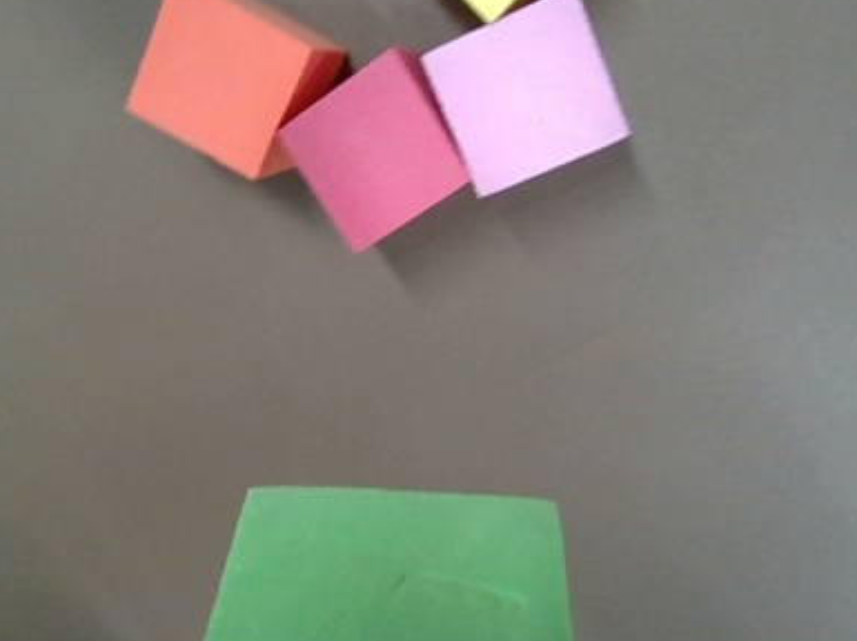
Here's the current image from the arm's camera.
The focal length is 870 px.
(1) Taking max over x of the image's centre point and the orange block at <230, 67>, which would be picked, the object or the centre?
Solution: The centre
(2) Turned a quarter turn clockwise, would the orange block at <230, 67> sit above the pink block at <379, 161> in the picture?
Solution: Yes
